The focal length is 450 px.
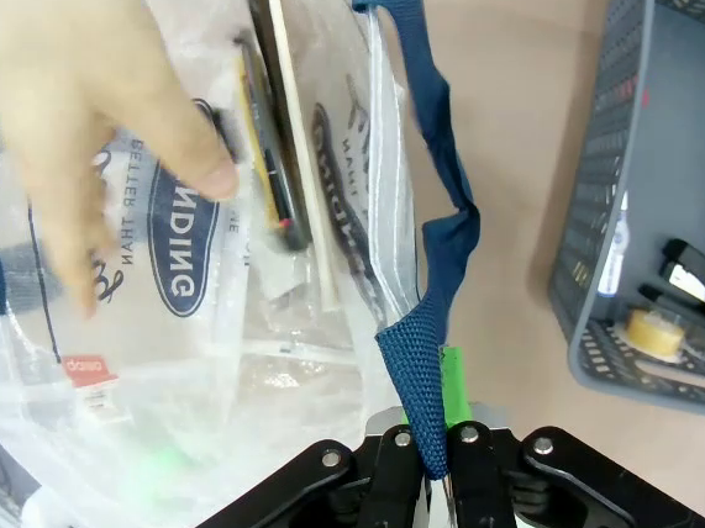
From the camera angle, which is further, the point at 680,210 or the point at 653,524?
the point at 680,210

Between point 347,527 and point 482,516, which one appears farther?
point 347,527

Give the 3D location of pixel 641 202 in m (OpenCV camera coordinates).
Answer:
(0.228, -0.050, 0.304)

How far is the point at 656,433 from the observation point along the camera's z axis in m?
0.324

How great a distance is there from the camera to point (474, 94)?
333 mm

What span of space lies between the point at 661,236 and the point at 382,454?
0.322 metres

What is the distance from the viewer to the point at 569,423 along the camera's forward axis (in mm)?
341

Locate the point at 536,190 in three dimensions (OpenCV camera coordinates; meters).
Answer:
(0.144, -0.058, 0.330)

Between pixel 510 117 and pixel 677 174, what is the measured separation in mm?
148

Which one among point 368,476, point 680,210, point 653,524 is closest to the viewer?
point 653,524

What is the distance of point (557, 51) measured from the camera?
313 mm

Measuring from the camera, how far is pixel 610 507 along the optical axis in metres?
0.071

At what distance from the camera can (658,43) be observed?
0.276 meters

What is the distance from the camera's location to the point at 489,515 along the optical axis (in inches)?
2.79

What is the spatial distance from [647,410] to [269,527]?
378mm

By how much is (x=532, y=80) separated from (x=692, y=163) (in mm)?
152

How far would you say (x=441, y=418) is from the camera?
0.344ft
